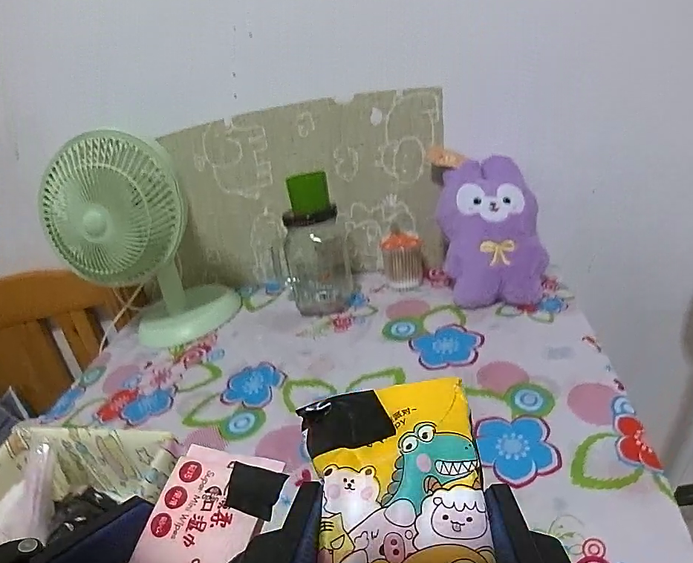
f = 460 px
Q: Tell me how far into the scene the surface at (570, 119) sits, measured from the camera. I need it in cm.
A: 59.5 cm
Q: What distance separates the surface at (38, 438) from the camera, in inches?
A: 12.4 in
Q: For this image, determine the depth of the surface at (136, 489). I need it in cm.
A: 30.5 cm
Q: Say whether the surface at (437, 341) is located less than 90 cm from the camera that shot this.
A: yes
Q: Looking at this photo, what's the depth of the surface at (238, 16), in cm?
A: 60.4 cm
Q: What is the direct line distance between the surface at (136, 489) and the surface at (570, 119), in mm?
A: 698 mm
